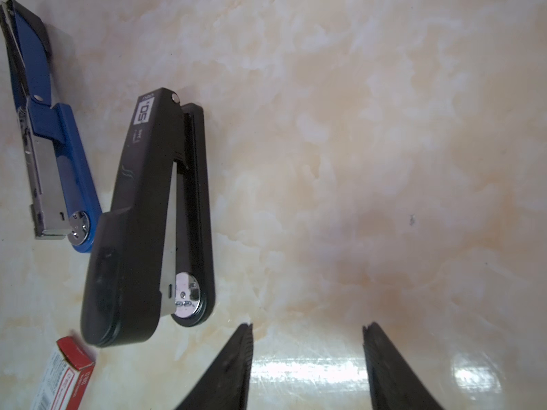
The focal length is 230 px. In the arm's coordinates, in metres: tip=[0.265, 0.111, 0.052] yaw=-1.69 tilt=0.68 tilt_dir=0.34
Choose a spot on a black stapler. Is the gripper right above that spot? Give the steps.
Black stapler: at (145, 284)
Spot straight below the gripper: (330, 306)
Gap right in the picture ≈ -0.087 m
Gap up in the picture ≈ 0.016 m
Picture right, in the arm's axes = (cos(yaw), sin(yaw)) = (cos(-1.69), sin(-1.69)) = (-0.119, -0.993)
Picture up, in the arm's axes = (-sin(yaw), cos(yaw)) = (0.993, -0.119)
Move = gap right × picture right + gap up × picture up = -0.087 × (-0.119, -0.993) + 0.016 × (0.993, -0.119) = (0.026, 0.084) m
Target = tip + move = (0.265, 0.111) + (0.026, 0.084) = (0.291, 0.195) m
Length of the move = √(0.026² + 0.084²) = 0.088 m
Lined up (within 0.02 m)? 0.088 ≥ 0.02, so no
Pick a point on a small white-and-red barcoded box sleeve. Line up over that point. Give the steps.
Small white-and-red barcoded box sleeve: at (70, 366)
Spot straight below the gripper: (330, 306)
Gap right in the picture ≈ -0.218 m
Gap up in the picture ≈ -0.058 m
Picture right, in the arm's axes = (cos(yaw), sin(yaw)) = (cos(-1.69), sin(-1.69)) = (-0.119, -0.993)
Picture up, in the arm's axes = (-sin(yaw), cos(yaw)) = (0.993, -0.119)
Move = gap right × picture right + gap up × picture up = -0.218 × (-0.119, -0.993) + (-0.058) × (0.993, -0.119) = (-0.032, 0.223) m
Target = tip + move = (0.265, 0.111) + (-0.032, 0.223) = (0.233, 0.334) m
Length of the move = √((-0.032)² + 0.223²) = 0.225 m
Lined up to begin with (within 0.02 m)? 0.225 ≥ 0.02, so no
